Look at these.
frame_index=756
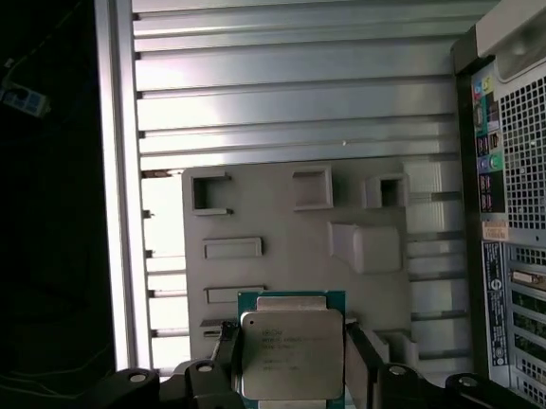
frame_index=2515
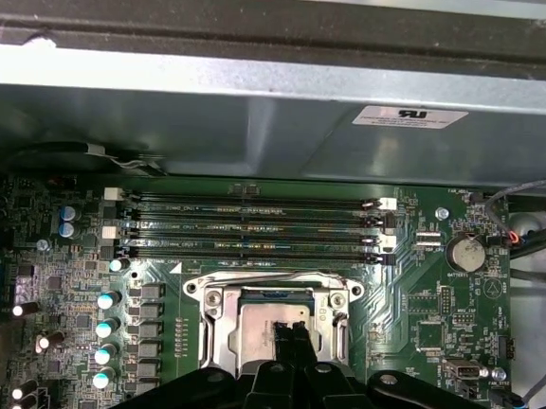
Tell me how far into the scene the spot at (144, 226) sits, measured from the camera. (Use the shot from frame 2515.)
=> about 21.1 centimeters
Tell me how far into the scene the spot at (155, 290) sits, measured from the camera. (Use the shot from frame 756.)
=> about 37.0 centimeters
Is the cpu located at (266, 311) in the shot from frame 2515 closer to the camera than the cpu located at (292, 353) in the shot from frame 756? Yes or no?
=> no
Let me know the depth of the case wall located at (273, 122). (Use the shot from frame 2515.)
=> about 12.4 centimeters
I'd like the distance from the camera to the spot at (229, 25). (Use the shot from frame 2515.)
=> about 6.9 centimeters
